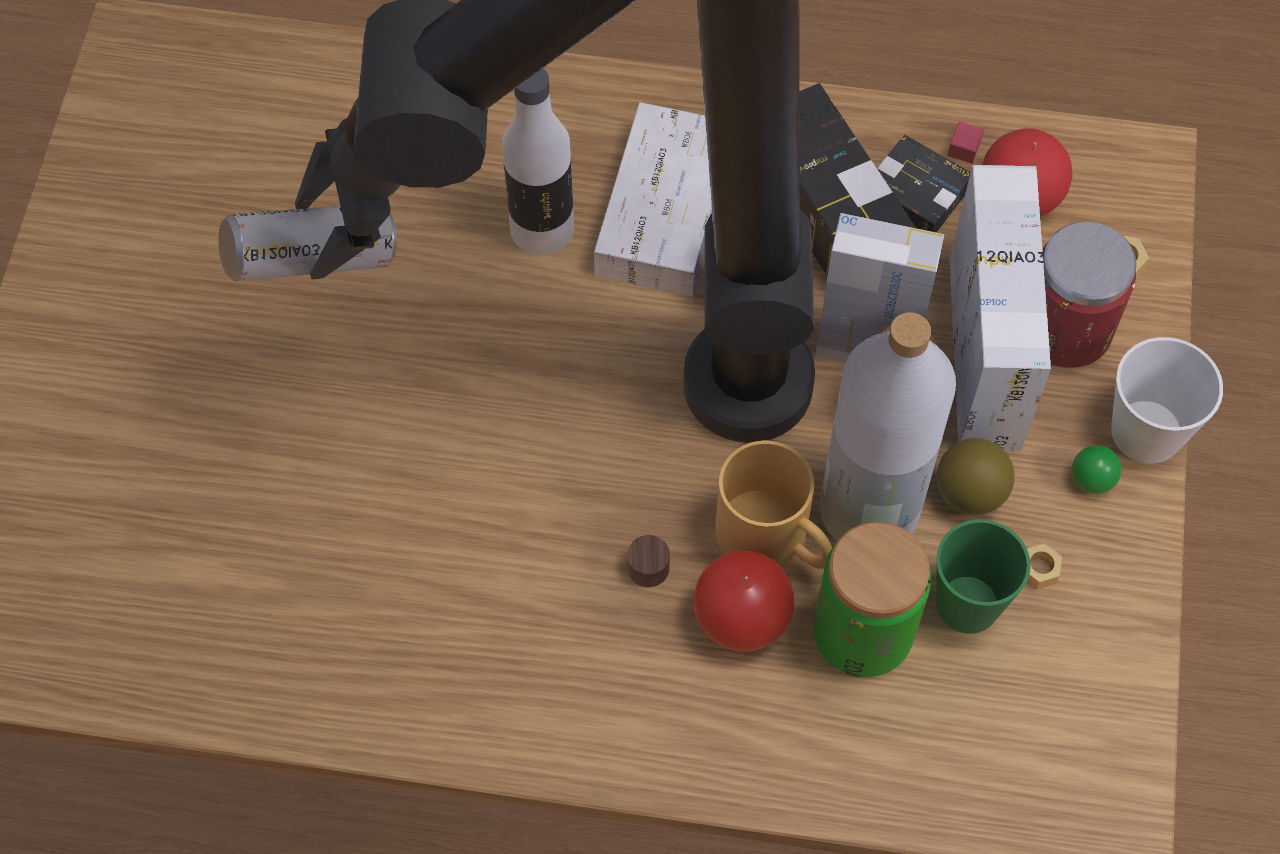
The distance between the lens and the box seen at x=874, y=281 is 1.76 meters.
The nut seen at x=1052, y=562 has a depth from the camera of 1.79 meters.
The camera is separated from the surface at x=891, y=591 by 1.64 meters.
